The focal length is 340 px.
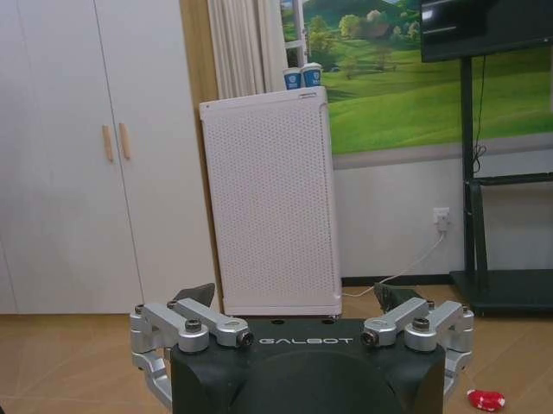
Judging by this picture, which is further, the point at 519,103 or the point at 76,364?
the point at 519,103

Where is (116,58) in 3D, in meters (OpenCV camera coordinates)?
(-0.727, -0.694, 1.518)

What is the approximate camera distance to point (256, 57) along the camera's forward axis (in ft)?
5.767

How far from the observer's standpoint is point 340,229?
196.4 centimetres

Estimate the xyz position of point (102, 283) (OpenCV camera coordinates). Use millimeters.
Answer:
(-898, 366, 1732)

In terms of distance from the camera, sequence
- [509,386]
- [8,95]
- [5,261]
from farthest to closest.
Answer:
[5,261] → [8,95] → [509,386]

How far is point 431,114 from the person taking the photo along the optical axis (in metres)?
1.764

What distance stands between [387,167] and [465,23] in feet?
2.394

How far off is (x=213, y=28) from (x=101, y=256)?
1.308 meters

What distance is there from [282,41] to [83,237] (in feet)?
4.712

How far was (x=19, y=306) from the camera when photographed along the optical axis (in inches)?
73.21

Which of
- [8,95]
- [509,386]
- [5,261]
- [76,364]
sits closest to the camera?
[509,386]

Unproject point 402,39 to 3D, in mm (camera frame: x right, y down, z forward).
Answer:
(639, -889, 1731)

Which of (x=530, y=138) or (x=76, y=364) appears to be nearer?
(x=76, y=364)

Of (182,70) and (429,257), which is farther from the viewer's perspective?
(429,257)

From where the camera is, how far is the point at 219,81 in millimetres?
1807

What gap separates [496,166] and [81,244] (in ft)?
7.105

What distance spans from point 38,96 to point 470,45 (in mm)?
1999

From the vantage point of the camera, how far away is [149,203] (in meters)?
1.609

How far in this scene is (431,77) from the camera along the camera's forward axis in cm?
173.3

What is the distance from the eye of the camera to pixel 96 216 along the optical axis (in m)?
1.668

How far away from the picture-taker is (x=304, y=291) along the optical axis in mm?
1556

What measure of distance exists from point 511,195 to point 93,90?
83.96 inches
